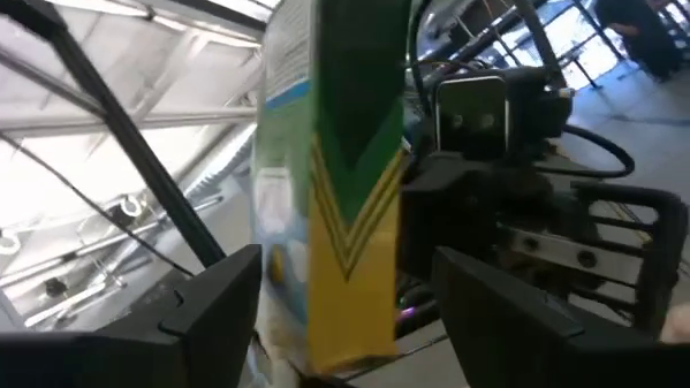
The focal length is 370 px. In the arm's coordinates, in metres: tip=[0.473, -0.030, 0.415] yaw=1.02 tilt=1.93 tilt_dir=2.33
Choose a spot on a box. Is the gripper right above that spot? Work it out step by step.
Box: pixel (340, 205)
Spot straight below the gripper: (354, 259)
Gap right in the image ≈ 0.004 m
Gap up in the image ≈ -0.018 m (measured in the arm's xy plane; from this camera angle, the point appears above the landing spot)
Image right, in the arm's axes = (cos(yaw), sin(yaw)) = (cos(1.02), sin(1.02)) = (0.523, 0.852)
Image up, in the arm's axes = (-sin(yaw), cos(yaw)) = (-0.852, 0.523)
Move = gap right * image right + gap up * image up = 0.004 * (0.523, 0.852) + (-0.018) * (-0.852, 0.523) = (0.017, -0.006) m
Goal = tip + move = (0.473, -0.030) + (0.017, -0.006) = (0.490, -0.036) m
Length of the move = sqrt(0.017^2 + (-0.006)^2) = 0.018 m
Lined up (within 0.02 m)? 0.018 < 0.02, so yes
